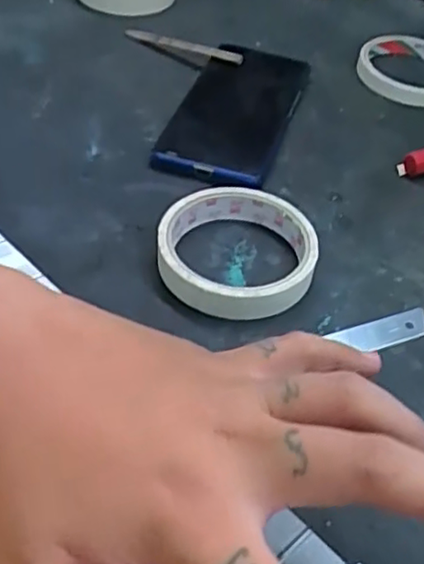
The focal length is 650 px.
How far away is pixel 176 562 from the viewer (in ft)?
0.623

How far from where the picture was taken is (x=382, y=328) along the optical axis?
0.358 metres

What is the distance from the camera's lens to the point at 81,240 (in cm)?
39.0

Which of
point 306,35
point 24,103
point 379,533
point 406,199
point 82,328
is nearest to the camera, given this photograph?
point 82,328

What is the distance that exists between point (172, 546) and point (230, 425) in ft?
0.139

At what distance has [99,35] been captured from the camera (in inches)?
22.38

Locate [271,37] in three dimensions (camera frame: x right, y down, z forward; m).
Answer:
(0.053, -0.215, 0.587)

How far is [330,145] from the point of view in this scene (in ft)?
1.563

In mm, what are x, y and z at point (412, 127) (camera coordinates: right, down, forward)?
(160, -122, 520)

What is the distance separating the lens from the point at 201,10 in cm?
59.4

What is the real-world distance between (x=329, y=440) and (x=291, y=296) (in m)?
0.158

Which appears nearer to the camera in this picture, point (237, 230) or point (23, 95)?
point (237, 230)

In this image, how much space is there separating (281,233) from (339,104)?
165 millimetres

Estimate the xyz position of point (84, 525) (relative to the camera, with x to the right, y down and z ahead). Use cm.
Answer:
(-3.9, 7.5, 19.8)

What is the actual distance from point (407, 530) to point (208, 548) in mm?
126

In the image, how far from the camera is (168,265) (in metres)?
0.359

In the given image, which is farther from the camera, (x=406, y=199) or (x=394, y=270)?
(x=406, y=199)

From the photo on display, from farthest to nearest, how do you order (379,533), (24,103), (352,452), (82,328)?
1. (24,103)
2. (379,533)
3. (82,328)
4. (352,452)

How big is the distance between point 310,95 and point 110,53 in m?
0.166

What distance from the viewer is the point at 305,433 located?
0.207 meters

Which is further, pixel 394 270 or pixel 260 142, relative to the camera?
pixel 260 142

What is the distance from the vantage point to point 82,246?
1.268 feet

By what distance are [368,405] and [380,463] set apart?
2.6 centimetres
